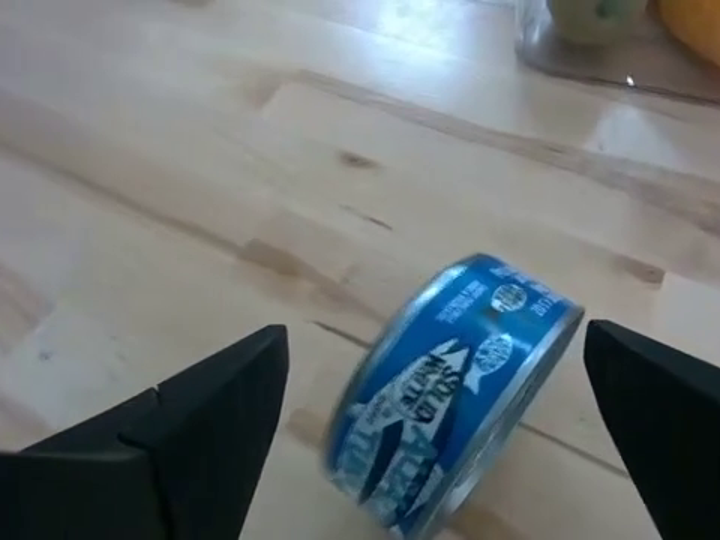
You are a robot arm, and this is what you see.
Taking depth into account, the spot at pixel (507,341) and the blue tin near (441,386) are 0.7 inches apart.
Along the camera's viewing axis, the spot at pixel (227,47) is 12.3 inches out.
The spot at pixel (329,362) and the spot at pixel (63,107) are 9.4 inches apart.
The spot at pixel (203,297) has a depth from the camera of 9.0 inches.
From the look of it, the spot at pixel (194,404) is 2.8 inches from the camera.
The direct distance between the spot at pixel (194,404) and the spot at pixel (683,170) works out to 9.4 inches.
In camera coordinates, the blue tin near (441,386) has a depth of 4.3 inches.
Measured from the camera, the spot at pixel (683,170) is 8.5 inches away.
